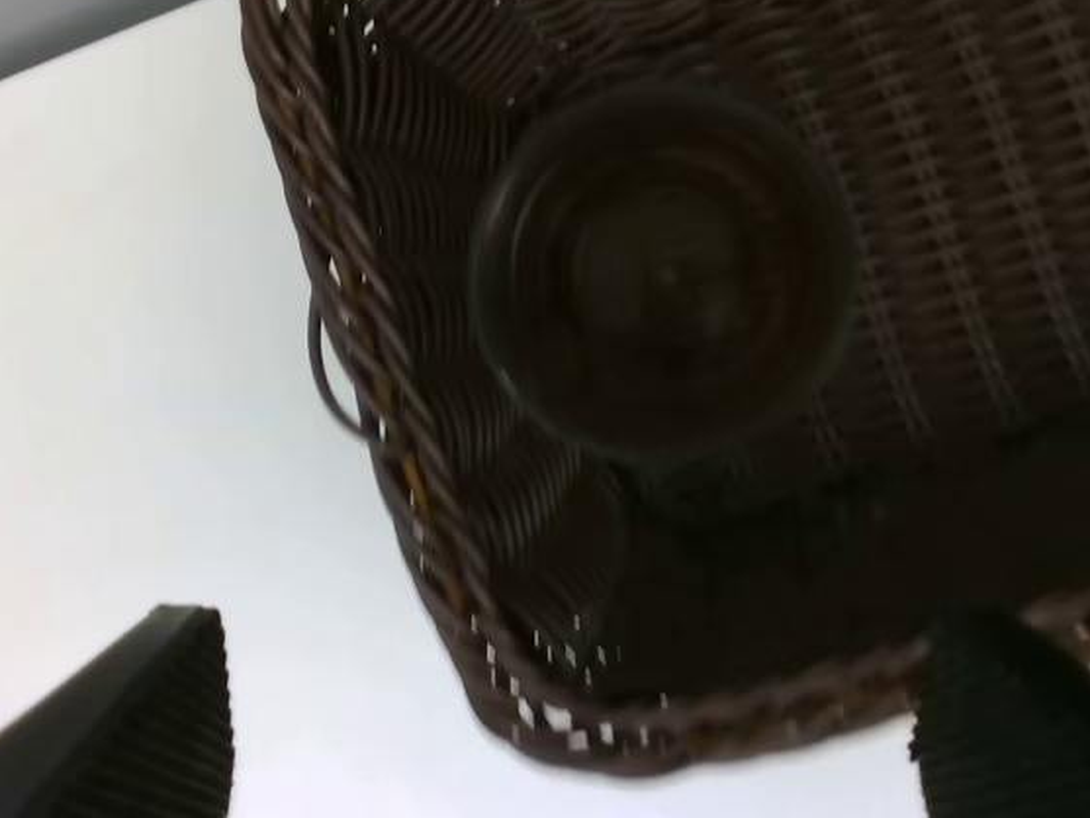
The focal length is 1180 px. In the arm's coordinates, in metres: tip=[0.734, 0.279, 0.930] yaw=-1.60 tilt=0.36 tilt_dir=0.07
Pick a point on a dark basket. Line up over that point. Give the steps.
Dark basket: at (950, 34)
Where the gripper would land: (580, 446)
Offset right in the image ≈ 0.092 m
Offset up in the image ≈ 0.100 m
Image right, in the arm's axes = (cos(yaw), sin(yaw)) = (cos(-1.60), sin(-1.60)) = (-0.029, -1.000)
Image up, in the arm's axes = (-sin(yaw), cos(yaw)) = (1.000, -0.029)
Move = offset right × image right + offset up × image up = 0.092 × (-0.029, -1.000) + 0.100 × (1.000, -0.029) = (0.097, -0.095) m
Target = tip + move = (0.734, 0.279) + (0.097, -0.095) = (0.831, 0.184) m
Distance to move = √(0.097² + (-0.095)²) = 0.136 m
Lined up to begin with (within 0.02 m)? 0.136 ≥ 0.02, so no
